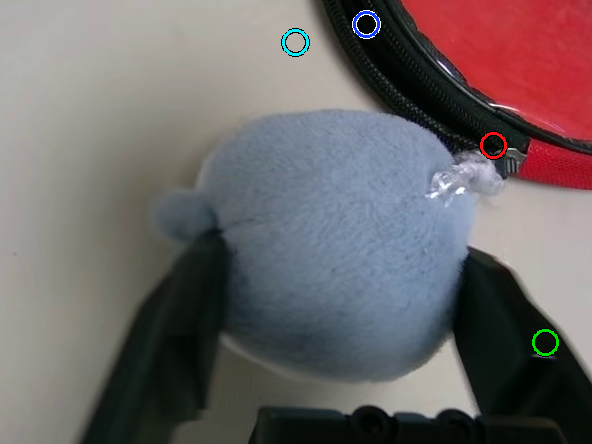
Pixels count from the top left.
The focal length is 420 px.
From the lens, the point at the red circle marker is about 6 inches away.
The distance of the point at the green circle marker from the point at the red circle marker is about 4 inches.
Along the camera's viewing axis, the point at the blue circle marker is 6 inches out.
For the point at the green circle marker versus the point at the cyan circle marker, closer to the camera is the point at the green circle marker.
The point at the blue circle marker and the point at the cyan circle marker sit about 1 inch from each other.
